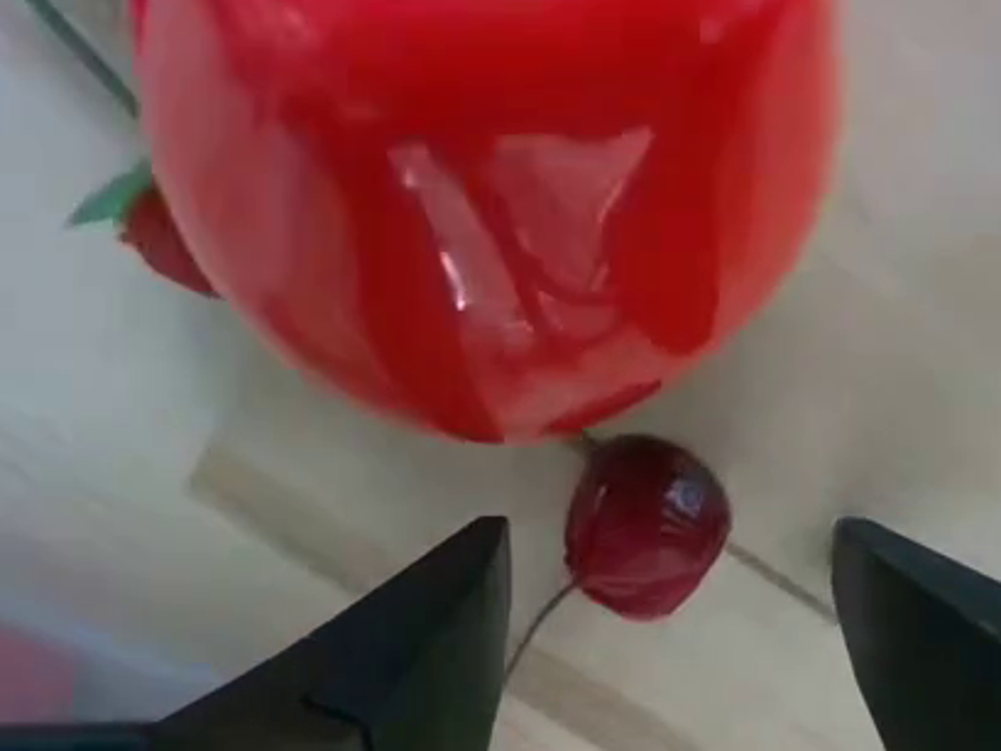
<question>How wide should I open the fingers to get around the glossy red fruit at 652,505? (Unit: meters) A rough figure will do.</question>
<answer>0.02m</answer>
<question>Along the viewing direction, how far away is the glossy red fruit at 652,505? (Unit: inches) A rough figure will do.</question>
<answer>4in</answer>
